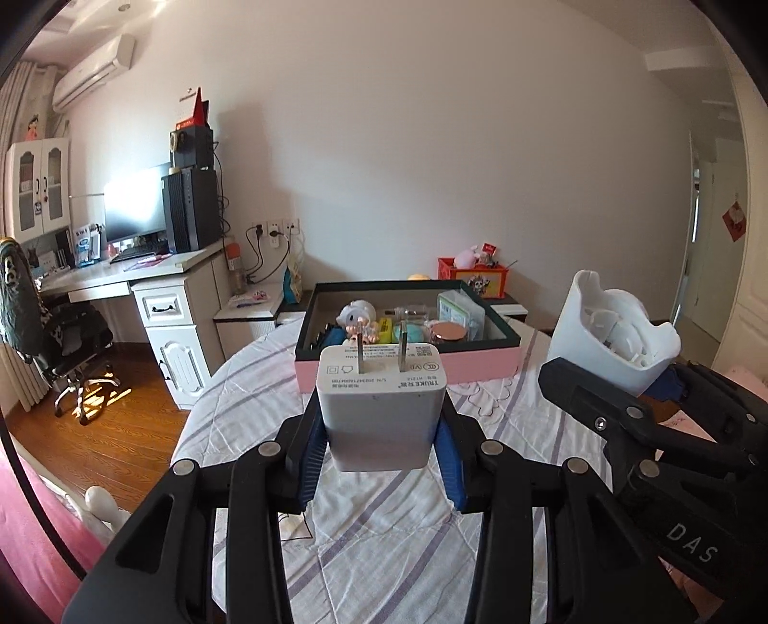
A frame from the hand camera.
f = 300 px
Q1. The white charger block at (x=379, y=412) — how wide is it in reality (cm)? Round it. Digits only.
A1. 4

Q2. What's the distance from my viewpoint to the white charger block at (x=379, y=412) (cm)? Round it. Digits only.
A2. 9

